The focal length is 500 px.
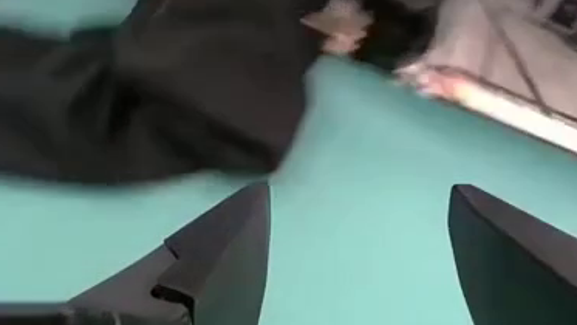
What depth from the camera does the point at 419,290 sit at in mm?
422

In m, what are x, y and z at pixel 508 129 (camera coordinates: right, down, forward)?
(0.316, -0.048, 0.699)

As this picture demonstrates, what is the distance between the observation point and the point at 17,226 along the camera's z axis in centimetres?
34.3

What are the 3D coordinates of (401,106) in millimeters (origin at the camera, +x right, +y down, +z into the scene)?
(147, -74, 638)

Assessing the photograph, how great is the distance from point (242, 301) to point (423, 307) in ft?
1.179

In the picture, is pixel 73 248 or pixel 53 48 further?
pixel 53 48

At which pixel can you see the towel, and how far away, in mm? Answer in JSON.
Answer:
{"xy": [121, 71], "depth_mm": 418}

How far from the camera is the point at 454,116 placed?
26.37 inches

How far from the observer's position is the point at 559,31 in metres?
3.829

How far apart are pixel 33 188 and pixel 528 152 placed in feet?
1.957

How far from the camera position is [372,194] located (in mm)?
490

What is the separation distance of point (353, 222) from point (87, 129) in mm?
239

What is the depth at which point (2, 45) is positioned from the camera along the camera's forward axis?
0.467 m

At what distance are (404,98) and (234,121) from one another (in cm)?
30.2

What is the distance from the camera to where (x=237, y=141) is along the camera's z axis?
0.435 metres

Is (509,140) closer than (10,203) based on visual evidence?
No

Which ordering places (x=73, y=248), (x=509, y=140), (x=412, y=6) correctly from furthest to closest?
(x=509, y=140)
(x=412, y=6)
(x=73, y=248)

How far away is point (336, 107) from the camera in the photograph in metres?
0.580
